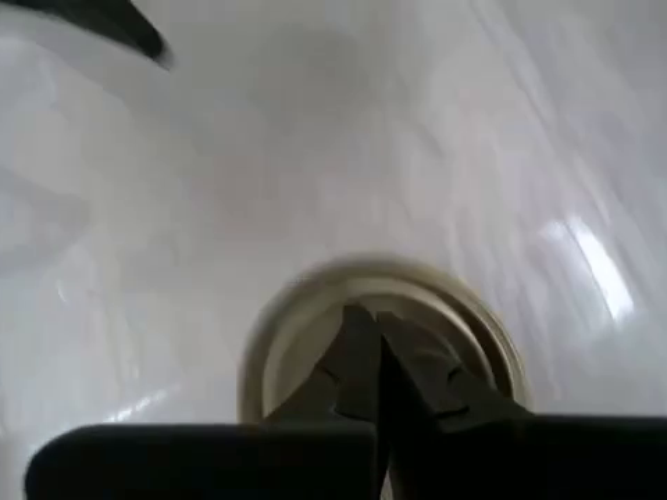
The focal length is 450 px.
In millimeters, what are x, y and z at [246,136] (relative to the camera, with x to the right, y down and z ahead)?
(-41, -53, 207)

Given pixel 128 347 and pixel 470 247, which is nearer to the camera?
pixel 470 247

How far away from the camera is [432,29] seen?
18.7cm

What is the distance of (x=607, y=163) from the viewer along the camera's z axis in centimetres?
15.4

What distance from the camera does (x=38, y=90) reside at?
0.863ft

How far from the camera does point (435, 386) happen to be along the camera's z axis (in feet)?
0.220

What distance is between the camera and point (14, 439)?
221mm

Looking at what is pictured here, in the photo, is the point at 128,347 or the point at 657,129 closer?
the point at 657,129

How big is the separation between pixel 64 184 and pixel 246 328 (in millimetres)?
141

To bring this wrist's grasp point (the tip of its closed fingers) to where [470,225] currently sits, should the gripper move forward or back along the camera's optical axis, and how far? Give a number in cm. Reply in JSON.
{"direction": "forward", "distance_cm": 5.7}

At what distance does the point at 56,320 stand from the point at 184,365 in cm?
8.3

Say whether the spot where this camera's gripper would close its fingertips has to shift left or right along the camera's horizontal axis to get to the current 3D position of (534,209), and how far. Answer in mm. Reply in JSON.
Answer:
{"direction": "right", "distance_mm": 62}

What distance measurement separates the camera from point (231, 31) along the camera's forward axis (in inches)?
8.76

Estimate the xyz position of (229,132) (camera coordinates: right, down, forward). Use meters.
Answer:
(-0.049, -0.056, 0.211)

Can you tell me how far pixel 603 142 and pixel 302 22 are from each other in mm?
140

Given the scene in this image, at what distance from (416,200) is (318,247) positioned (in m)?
0.044

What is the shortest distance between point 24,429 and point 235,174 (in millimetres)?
167

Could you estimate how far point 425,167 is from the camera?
0.578ft

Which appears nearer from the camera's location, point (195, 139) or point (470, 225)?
point (470, 225)

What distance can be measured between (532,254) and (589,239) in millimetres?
19

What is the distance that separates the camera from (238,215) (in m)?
0.201

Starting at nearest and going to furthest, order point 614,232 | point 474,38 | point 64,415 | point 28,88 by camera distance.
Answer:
point 614,232, point 474,38, point 64,415, point 28,88

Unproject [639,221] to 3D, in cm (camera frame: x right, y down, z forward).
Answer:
(10.2, -0.9, 14.8)

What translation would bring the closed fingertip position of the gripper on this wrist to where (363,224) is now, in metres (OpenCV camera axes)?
(0.002, -0.029, 0.072)

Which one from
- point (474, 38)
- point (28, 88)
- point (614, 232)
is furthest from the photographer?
point (28, 88)

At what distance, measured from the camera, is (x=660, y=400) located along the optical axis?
0.137m

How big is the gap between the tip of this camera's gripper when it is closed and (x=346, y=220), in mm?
81
